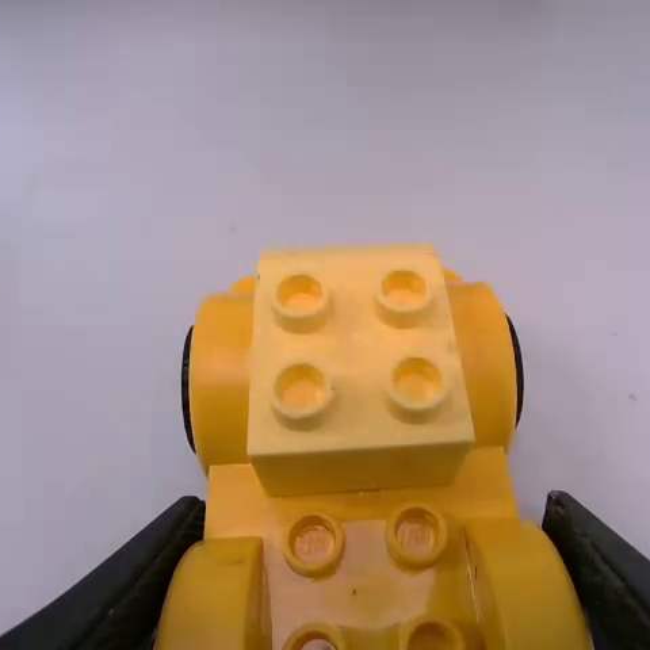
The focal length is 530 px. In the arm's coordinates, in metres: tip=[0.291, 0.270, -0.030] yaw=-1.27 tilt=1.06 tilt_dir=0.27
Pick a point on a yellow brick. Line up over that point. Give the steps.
Yellow brick: at (358, 400)
Spot straight below the gripper: (373, 525)
Error right in the picture ≈ -0.003 m
Error up in the picture ≈ 0.010 m
Picture right, in the arm's axes = (cos(yaw), sin(yaw)) = (cos(-1.27), sin(-1.27)) = (0.296, -0.955)
Picture up, in the arm's axes = (-sin(yaw), cos(yaw)) = (0.955, 0.296)
Move = error right · picture right + error up · picture up = -0.003 · (0.296, -0.955) + 0.010 · (0.955, 0.296) = (0.009, 0.006) m
Target = tip + move = (0.291, 0.270) + (0.009, 0.006) = (0.300, 0.276) m
Length of the move = √(0.009² + 0.006²) = 0.011 m
Lined up before the move (within 0.02 m)? 0.011 < 0.02, so yes
